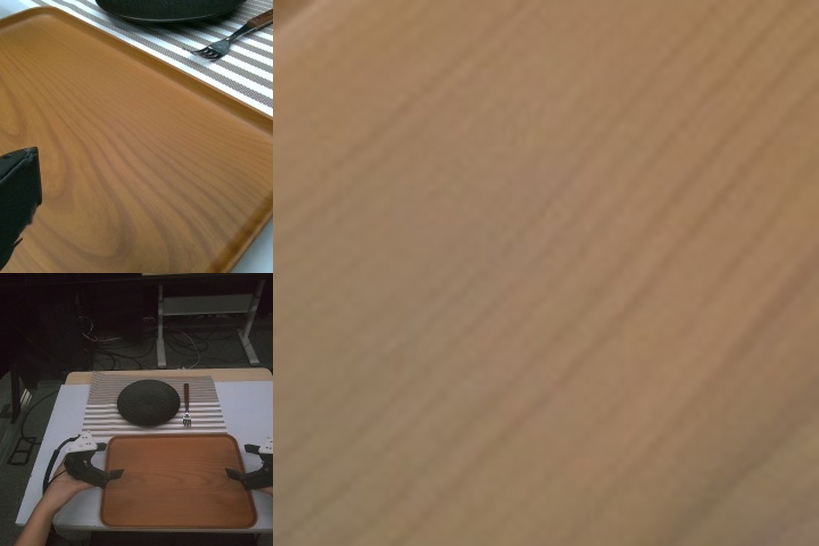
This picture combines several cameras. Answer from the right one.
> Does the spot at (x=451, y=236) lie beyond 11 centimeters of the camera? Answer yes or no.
Yes
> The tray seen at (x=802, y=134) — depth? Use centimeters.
21.2 centimeters from the camera.
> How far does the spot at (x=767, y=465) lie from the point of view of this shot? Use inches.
6.7 inches, roughly.
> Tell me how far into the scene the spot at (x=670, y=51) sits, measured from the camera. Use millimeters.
It's roughly 222 millimeters from the lens.
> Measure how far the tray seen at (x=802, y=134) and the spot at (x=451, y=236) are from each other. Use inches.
It's about 3.0 inches.
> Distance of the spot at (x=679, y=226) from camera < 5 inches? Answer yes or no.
No
